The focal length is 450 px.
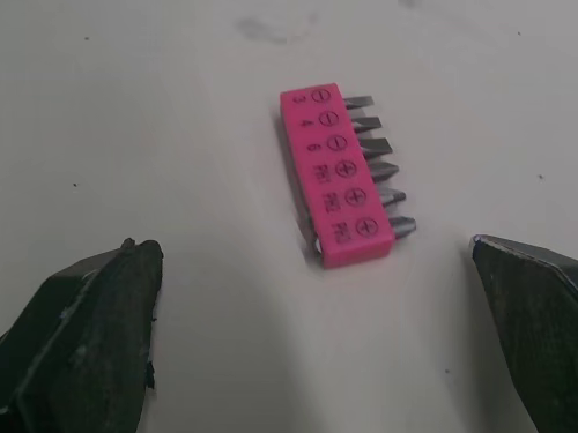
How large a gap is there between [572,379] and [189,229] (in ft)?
0.261

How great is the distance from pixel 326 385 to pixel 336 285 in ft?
0.069

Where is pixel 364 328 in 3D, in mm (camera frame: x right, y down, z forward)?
(16, 23, 97)

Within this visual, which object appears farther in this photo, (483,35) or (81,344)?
(483,35)

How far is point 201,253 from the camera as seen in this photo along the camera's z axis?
0.105 metres

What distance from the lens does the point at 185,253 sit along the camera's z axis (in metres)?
0.105

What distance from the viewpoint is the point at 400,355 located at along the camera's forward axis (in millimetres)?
94

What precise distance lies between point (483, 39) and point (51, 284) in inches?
5.37

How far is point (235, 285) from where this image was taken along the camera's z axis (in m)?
0.101

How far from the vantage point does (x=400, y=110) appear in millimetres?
125

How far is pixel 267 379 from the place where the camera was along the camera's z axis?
92mm

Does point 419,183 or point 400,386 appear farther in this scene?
point 419,183

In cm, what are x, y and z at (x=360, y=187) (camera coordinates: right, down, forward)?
(1.6, -0.7, 10.6)

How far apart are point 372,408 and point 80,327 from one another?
57mm

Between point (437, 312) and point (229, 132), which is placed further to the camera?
point (229, 132)

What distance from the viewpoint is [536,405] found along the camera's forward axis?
0.253 feet

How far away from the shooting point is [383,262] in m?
0.104

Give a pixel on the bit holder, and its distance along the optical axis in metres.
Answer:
(334, 172), 0.108 metres
